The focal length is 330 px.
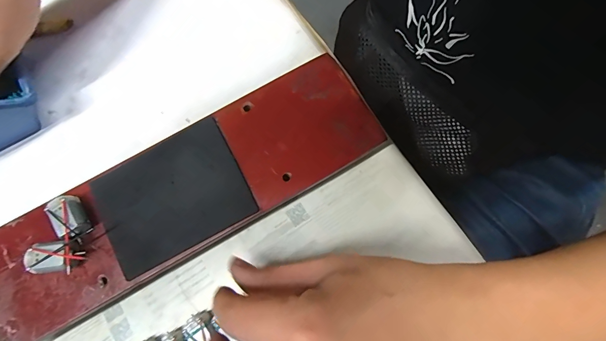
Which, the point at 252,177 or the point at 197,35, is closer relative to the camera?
the point at 252,177

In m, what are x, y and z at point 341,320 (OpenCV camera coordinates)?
(0.016, 0.063, 0.141)

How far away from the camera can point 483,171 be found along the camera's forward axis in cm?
33.7

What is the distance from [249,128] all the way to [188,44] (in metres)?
0.152

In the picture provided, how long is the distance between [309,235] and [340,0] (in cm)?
128.0

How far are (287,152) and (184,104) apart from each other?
167 millimetres

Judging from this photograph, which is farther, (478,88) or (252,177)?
(478,88)

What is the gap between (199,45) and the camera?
34.1 cm

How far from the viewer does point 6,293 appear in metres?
0.225

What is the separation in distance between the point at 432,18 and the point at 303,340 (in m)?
0.243

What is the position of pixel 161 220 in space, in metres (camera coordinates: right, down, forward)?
(-0.098, 0.035, 0.232)

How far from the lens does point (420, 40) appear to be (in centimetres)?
27.0

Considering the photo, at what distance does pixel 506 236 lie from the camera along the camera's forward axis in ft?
1.055

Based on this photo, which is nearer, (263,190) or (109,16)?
(263,190)

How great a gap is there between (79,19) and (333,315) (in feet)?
1.094

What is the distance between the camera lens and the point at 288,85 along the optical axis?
0.249m

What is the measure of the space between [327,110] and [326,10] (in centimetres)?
121.3

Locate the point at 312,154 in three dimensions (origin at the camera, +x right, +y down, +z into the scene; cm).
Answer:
(0.7, -1.2, 23.7)

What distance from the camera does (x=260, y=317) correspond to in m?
0.149

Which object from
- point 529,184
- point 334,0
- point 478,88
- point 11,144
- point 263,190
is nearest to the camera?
point 263,190

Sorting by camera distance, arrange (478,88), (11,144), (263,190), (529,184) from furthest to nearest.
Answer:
(478,88), (529,184), (11,144), (263,190)

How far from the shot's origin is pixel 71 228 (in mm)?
218

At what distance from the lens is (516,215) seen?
31.7 cm
